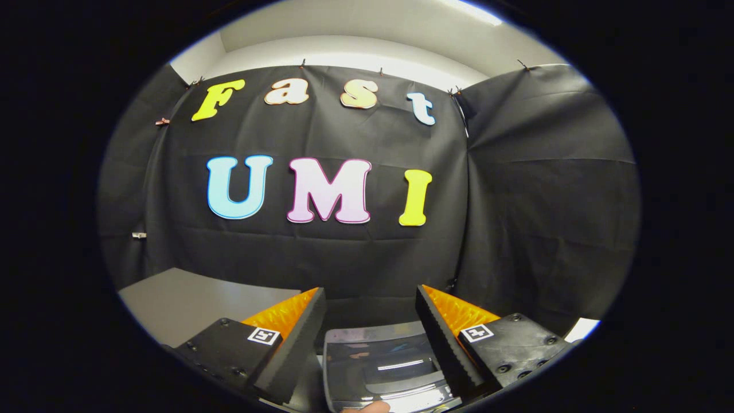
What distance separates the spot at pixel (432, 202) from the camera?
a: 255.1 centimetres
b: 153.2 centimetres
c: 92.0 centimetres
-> c
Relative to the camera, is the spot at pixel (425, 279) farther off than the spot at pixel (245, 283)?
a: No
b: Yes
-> b
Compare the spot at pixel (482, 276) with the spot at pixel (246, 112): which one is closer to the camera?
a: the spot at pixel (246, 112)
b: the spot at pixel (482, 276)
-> a
